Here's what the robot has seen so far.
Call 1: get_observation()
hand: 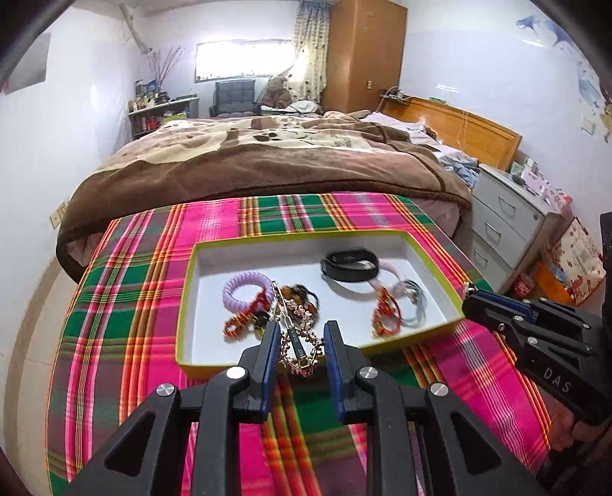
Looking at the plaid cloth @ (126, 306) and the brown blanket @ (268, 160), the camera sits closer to the plaid cloth.
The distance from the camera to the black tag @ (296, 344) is 11.9 cm.
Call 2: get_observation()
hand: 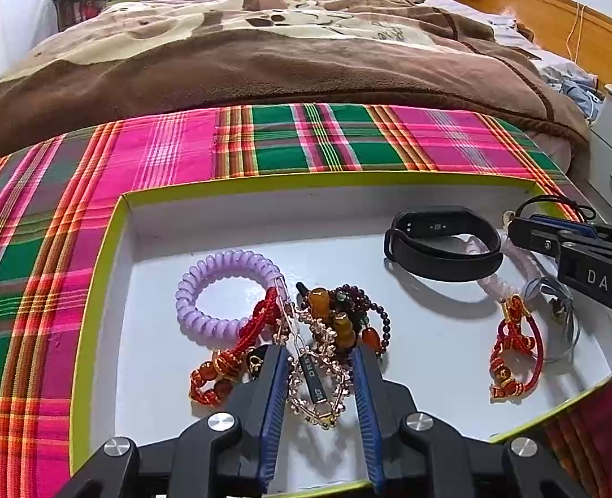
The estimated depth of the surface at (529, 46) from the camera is 105.5 cm.
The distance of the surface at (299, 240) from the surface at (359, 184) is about 4.8 cm.
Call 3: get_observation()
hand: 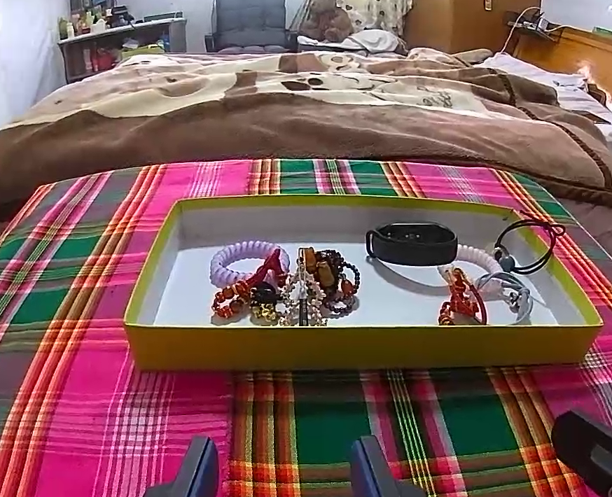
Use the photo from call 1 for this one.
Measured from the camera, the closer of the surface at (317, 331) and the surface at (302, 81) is the surface at (317, 331).
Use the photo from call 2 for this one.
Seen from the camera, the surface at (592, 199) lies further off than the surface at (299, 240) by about 57.9 cm.
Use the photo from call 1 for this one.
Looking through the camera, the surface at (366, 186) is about 73.2 cm away.
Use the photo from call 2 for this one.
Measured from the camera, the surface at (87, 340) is 11.6 cm away.
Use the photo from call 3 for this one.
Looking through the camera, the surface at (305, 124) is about 82.2 cm away.
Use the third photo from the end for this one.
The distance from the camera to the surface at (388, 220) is 38.7 cm.
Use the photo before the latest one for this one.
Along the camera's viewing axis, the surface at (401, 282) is 18.1 cm out.
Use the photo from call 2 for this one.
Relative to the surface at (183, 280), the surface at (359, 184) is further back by 3.1 cm.
